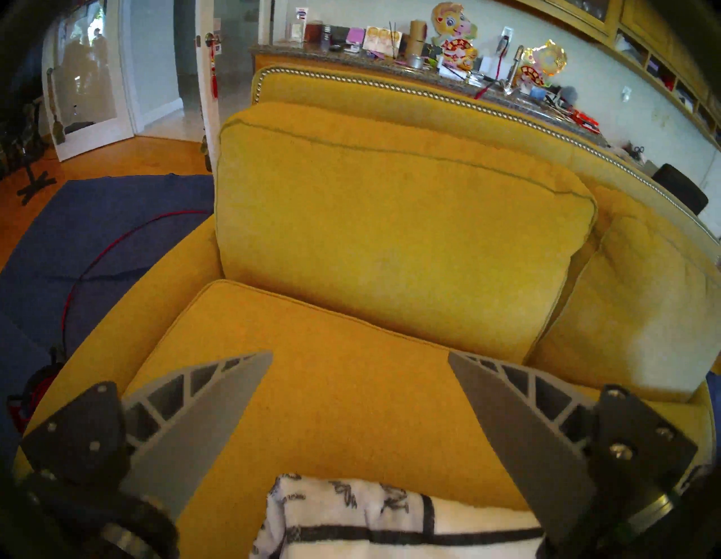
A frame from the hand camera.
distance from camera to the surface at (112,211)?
147.4 cm
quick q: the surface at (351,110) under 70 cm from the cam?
yes
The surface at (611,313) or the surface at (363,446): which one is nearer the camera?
the surface at (363,446)
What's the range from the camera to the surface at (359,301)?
44.8 cm
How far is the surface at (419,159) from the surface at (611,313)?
43.7 cm
